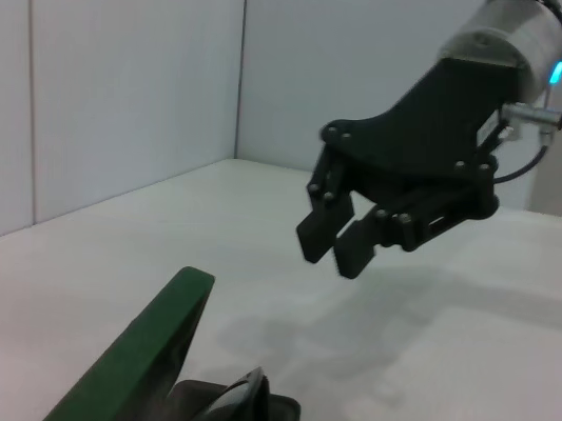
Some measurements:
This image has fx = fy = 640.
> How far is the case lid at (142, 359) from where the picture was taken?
0.236 m, roughly.
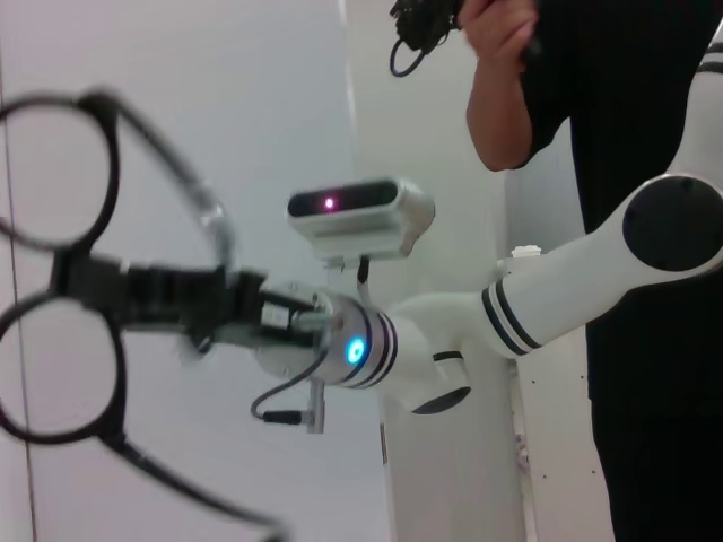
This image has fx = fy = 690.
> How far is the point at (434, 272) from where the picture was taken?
1.859 m, roughly.
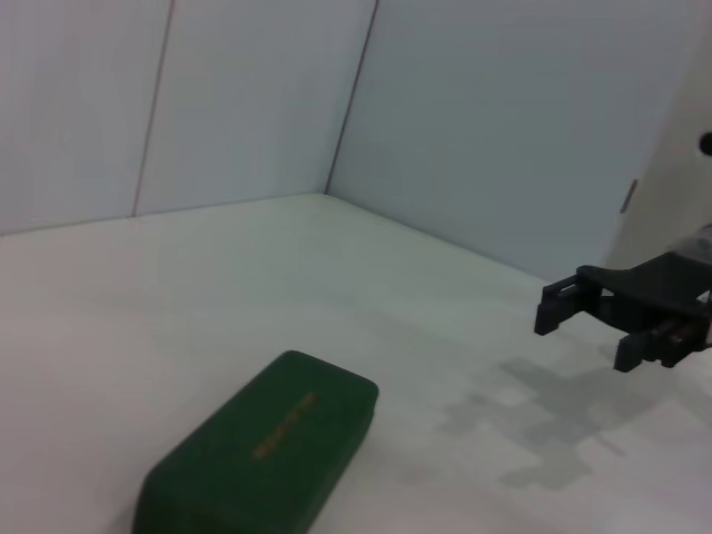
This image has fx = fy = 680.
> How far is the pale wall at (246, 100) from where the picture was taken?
0.742 m, roughly.
